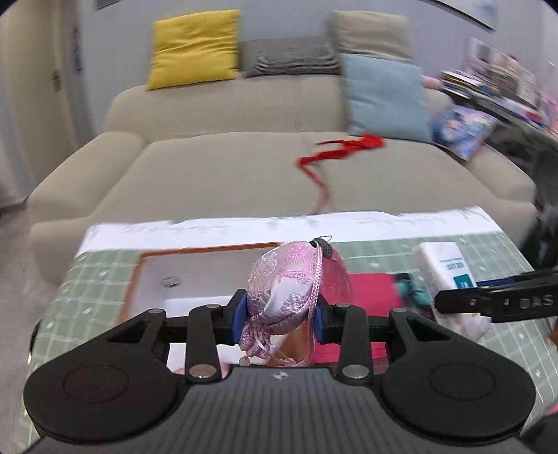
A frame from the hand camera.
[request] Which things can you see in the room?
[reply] There is a sofa with cushions, a red ribbon, a cloth-covered table, an open box, a white packet, a pink pouch and black grippers.
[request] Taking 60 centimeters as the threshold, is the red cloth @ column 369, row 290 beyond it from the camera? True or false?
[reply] false
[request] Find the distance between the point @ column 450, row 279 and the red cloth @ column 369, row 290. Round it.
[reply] Just about 14 centimeters.
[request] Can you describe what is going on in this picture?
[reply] A black gripper with blue-lined fingertips holds a shiny pink patterned pouch above a table with a green checked cloth, with a sofa and cushions behind it.
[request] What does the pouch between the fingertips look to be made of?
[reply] It looks like shiny patterned fabric, similar to satin or brocade.
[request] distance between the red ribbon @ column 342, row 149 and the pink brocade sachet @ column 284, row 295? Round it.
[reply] The distance is about 80 centimeters.
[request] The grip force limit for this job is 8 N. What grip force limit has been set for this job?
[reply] 8 N
